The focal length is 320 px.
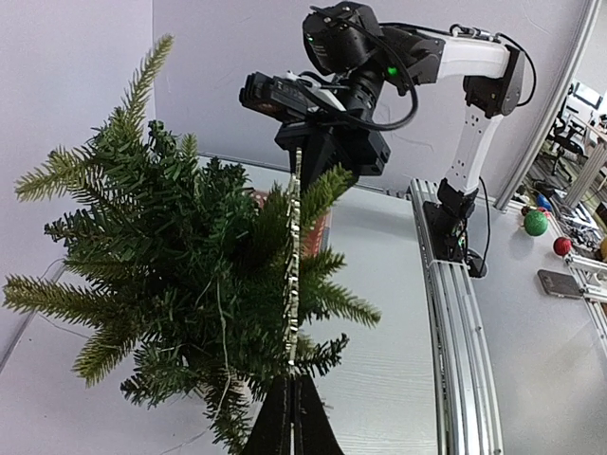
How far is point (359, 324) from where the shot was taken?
532 mm

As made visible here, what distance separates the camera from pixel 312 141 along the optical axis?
284 millimetres

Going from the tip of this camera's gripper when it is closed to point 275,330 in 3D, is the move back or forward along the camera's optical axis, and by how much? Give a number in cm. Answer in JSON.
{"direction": "forward", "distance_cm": 9.4}

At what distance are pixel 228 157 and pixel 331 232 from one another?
0.394 m

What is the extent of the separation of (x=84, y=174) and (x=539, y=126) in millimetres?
966

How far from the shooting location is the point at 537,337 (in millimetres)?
528

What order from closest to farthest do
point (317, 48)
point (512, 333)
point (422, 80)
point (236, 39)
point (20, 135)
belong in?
1. point (317, 48)
2. point (422, 80)
3. point (20, 135)
4. point (512, 333)
5. point (236, 39)

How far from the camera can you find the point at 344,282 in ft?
1.963

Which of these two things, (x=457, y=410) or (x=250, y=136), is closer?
(x=457, y=410)

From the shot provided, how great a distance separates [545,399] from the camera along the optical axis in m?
0.421

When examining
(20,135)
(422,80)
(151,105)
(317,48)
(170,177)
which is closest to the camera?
(170,177)

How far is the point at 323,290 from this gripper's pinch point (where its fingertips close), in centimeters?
13.1

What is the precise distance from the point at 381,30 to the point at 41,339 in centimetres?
66.3

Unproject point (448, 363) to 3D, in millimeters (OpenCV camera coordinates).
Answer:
(266, 246, 482)

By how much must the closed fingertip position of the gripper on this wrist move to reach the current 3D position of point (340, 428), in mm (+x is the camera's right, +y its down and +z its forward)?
(65, 242, 300)

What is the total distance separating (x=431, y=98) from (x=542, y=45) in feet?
1.115

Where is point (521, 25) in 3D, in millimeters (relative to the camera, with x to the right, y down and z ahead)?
(532, -464, 530)

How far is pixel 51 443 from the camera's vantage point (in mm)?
291

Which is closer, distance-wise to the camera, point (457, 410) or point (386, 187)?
point (457, 410)

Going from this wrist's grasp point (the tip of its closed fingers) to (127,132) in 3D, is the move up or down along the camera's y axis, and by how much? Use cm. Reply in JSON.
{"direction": "up", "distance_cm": 10.0}

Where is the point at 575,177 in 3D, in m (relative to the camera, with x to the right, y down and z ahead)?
(3.902, -0.620, 3.287)

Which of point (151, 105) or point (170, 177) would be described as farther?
point (151, 105)

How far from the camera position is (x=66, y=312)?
0.161 m

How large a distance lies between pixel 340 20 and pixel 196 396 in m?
0.495

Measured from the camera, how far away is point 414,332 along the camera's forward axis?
532mm

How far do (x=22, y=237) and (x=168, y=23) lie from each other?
0.586 metres

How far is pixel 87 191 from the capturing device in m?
0.155
